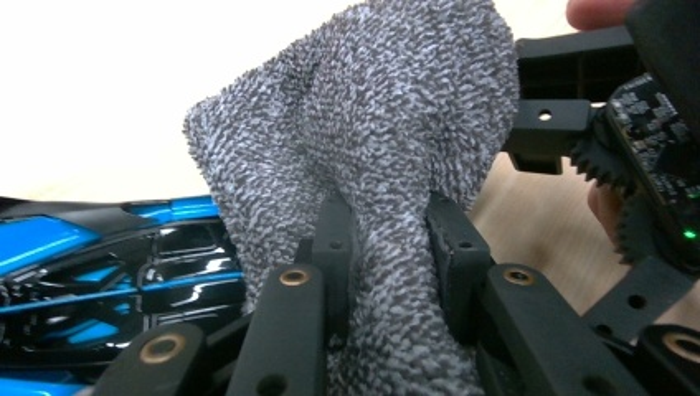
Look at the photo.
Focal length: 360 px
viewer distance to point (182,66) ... 17 cm
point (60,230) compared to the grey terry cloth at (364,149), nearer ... The grey terry cloth at (364,149)
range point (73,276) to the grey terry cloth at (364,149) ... 8 cm
